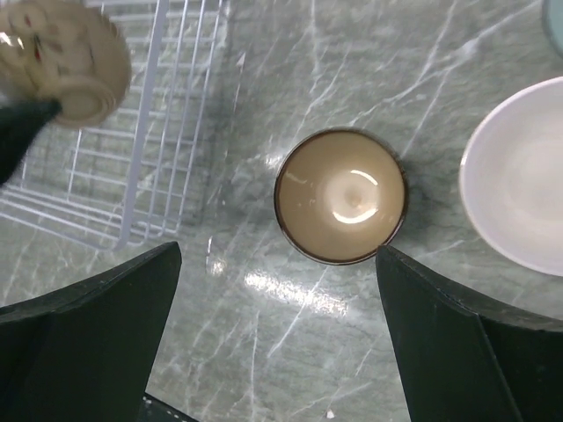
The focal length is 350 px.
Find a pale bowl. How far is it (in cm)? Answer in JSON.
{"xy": [519, 176], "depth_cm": 24.7}
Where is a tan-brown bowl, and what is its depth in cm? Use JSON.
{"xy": [342, 196], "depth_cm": 32.8}
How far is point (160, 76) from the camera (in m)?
0.441
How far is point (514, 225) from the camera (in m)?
0.241
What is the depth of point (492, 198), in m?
0.241
